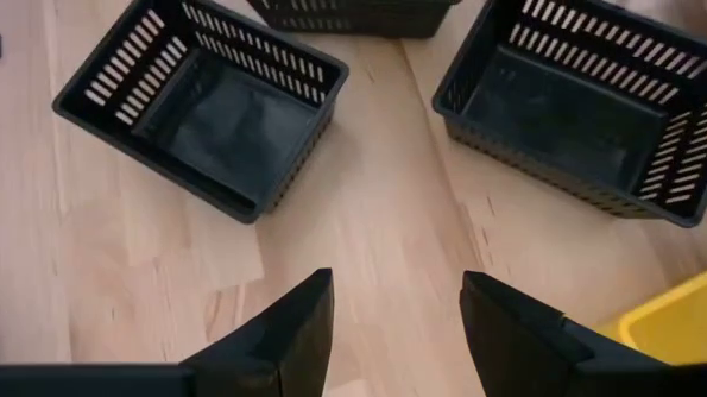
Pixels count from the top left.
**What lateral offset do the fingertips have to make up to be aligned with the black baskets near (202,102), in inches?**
5.3 inches to the left

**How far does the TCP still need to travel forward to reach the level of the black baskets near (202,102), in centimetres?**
20.4 centimetres

